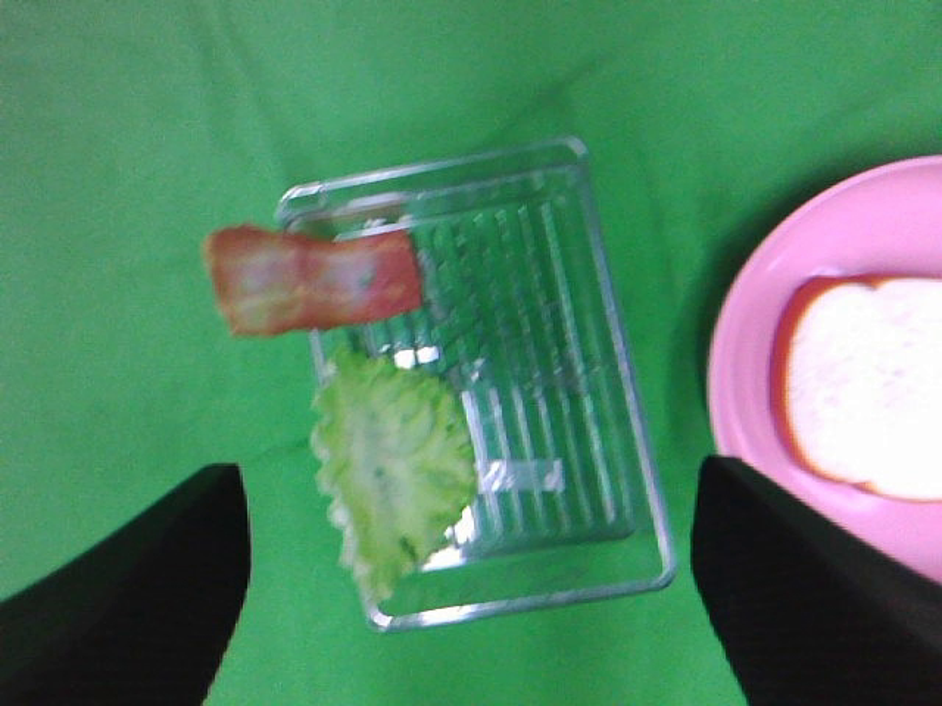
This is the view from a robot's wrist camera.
Operator: Gripper shoves the bacon sideways, camera view: which way does it go, left or right?
Robot: left
Operator: I want a half-size crop that includes the bacon. Which half do I discard, right or left?
Robot: right
